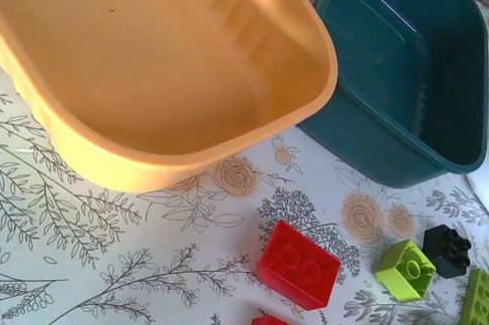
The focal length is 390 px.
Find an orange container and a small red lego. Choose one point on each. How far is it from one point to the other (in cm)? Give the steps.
Orange container: at (153, 73), depth: about 23.7 cm
Small red lego: at (298, 269), depth: about 22.2 cm
Offset in the image plane: about 14.6 cm
Depth offset = 23.7 - 22.2 = 1.5 cm
Total distance = sqrt(offset in the image plane^2 + depth offset^2) = sqrt(14.6^2 + 1.5^2) = 14.7 cm
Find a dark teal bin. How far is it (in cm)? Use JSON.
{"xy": [410, 19], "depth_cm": 41.3}
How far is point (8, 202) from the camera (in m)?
0.18
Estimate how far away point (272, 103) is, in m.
0.26
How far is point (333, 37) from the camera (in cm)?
34.9
